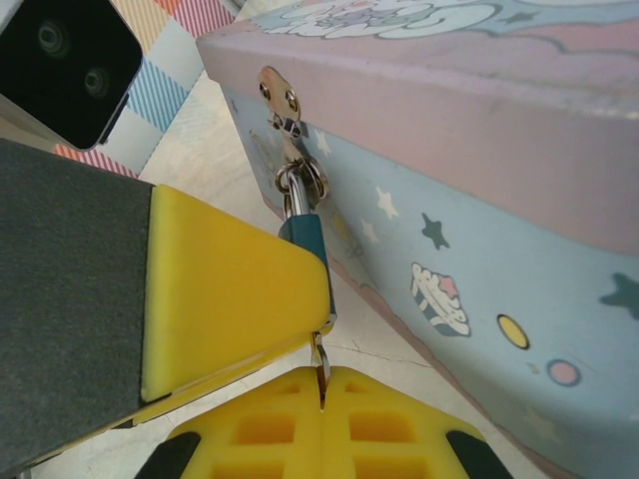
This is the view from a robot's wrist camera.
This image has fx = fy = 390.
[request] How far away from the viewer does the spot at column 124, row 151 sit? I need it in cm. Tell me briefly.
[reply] The camera is 66.0 centimetres from the spot at column 124, row 151.
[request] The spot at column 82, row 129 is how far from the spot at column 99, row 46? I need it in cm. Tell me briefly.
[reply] About 2.6 centimetres apart.
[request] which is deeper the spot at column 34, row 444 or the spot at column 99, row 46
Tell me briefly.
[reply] The spot at column 99, row 46 is the farther one.
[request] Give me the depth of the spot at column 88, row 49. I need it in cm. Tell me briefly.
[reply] Roughly 11.6 centimetres from the viewpoint.
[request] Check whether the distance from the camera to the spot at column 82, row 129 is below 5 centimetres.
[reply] No.
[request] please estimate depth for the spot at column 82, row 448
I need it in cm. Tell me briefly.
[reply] I'd estimate 33.7 centimetres.
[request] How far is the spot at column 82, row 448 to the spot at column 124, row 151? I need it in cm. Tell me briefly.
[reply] Around 47.9 centimetres.
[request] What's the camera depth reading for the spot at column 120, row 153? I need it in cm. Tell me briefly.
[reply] 65.7 centimetres from the camera.
